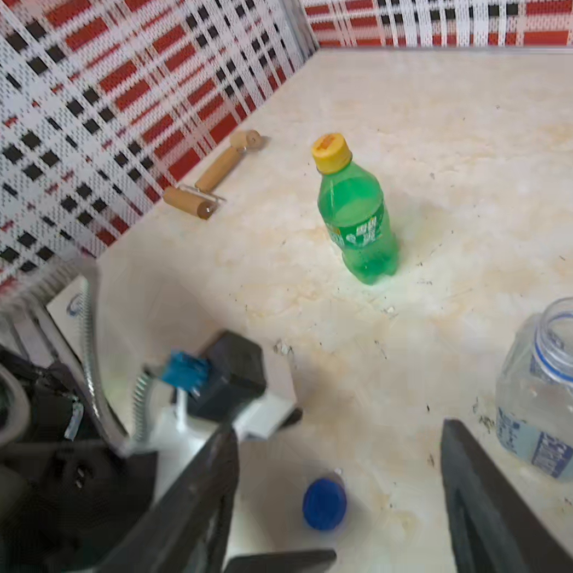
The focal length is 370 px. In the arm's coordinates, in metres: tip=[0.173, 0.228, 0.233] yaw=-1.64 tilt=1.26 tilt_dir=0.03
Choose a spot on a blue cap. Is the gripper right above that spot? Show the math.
Blue cap: at (323, 503)
Spot straight below the gripper: (446, 562)
Error right in the image ≈ -0.087 m
Error up in the image ≈ 0.035 m
Image right, in the arm's axes = (cos(yaw), sin(yaw)) = (cos(-1.64), sin(-1.64)) = (-0.069, -0.998)
Image up, in the arm's axes = (-sin(yaw), cos(yaw)) = (0.998, -0.069)
Move = error right * image right + error up * image up = -0.087 * (-0.069, -0.998) + 0.035 * (0.998, -0.069) = (0.041, 0.084) m
Goal = tip + move = (0.173, 0.228) + (0.041, 0.084) = (0.214, 0.312) m
Distance to move = sqrt(0.041^2 + 0.084^2) = 0.093 m
Lined up (within 0.02 m)? 0.093 >= 0.02, so no
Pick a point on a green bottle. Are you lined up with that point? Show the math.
Green bottle: at (358, 223)
Spot straight below the gripper: (446, 562)
Error right in the image ≈ -0.025 m
Error up in the image ≈ 0.210 m
Image right, in the arm's axes = (cos(yaw), sin(yaw)) = (cos(-1.64), sin(-1.64)) = (-0.069, -0.998)
Image up, in the arm's axes = (-sin(yaw), cos(yaw)) = (0.998, -0.069)
Move = error right * image right + error up * image up = -0.025 * (-0.069, -0.998) + 0.210 * (0.998, -0.069) = (0.211, 0.010) m
Goal = tip + move = (0.173, 0.228) + (0.211, 0.010) = (0.384, 0.238) m
Distance to move = sqrt(0.211^2 + 0.010^2) = 0.211 m
Lined up (within 0.02 m)? 0.211 >= 0.02, so no
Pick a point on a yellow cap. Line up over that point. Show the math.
Yellow cap: at (331, 152)
Spot straight below the gripper: (446, 562)
Error right in the image ≈ -0.028 m
Error up in the image ≈ 0.226 m
Image right, in the arm's axes = (cos(yaw), sin(yaw)) = (cos(-1.64), sin(-1.64)) = (-0.069, -0.998)
Image up, in the arm's axes = (-sin(yaw), cos(yaw)) = (0.998, -0.069)
Move = error right * image right + error up * image up = -0.028 * (-0.069, -0.998) + 0.226 * (0.998, -0.069) = (0.227, 0.012) m
Goal = tip + move = (0.173, 0.228) + (0.227, 0.012) = (0.400, 0.240) m
Distance to move = sqrt(0.227^2 + 0.012^2) = 0.227 m
Lined up before moving (within 0.02 m)? 0.227 >= 0.02, so no
